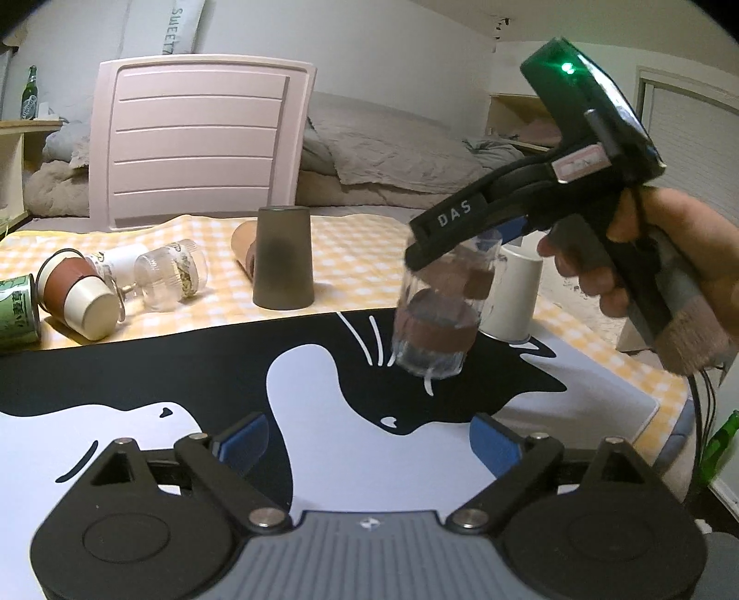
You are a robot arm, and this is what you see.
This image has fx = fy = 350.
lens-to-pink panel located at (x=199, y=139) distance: 61cm
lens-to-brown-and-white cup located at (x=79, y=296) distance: 26cm
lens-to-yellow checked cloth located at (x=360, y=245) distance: 64cm
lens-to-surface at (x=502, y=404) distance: 29cm
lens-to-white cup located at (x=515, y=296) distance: 38cm
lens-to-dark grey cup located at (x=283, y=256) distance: 37cm
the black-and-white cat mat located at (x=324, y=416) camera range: 25cm
